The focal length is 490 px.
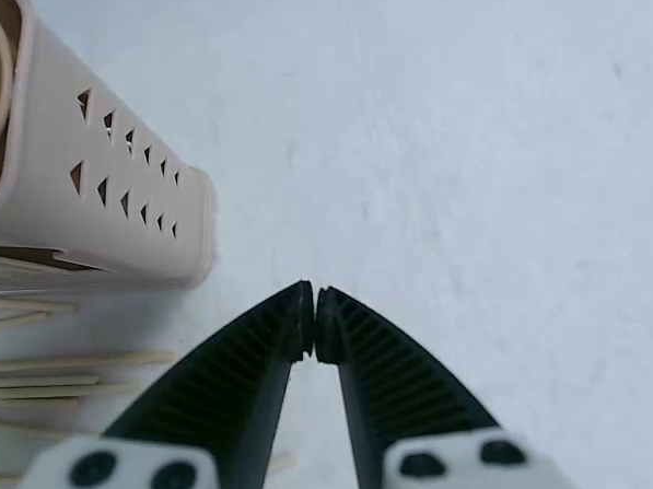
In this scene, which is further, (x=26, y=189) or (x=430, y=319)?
(x=430, y=319)

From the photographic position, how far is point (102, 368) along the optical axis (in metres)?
0.289

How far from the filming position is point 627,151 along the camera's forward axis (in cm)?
27.1

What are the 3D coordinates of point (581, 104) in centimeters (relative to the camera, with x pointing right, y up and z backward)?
(14.7, 8.1, -28.0)

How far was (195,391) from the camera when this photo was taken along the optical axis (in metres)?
0.096

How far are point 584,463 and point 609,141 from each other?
174 mm

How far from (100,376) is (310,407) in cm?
12.2

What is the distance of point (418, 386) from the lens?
0.317 ft

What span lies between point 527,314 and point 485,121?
0.371 ft

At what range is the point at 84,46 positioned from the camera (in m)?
0.339

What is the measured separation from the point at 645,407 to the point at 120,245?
264mm

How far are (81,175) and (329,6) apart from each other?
0.690ft

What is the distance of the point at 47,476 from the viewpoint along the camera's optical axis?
7.3cm

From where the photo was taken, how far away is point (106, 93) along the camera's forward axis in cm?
19.4

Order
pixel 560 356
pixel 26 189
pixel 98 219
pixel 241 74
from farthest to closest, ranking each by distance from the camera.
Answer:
pixel 241 74
pixel 560 356
pixel 98 219
pixel 26 189

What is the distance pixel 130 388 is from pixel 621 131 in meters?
0.313

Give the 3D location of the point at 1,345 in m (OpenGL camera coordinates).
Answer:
(-0.192, -0.060, -0.301)

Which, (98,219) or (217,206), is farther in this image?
(217,206)

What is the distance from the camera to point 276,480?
0.867 feet

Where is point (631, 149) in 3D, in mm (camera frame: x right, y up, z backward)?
(171, 53, -271)

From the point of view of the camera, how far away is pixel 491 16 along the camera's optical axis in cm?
29.9

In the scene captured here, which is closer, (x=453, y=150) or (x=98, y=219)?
(x=98, y=219)

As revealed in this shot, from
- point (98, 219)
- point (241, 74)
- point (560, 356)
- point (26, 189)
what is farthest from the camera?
point (241, 74)
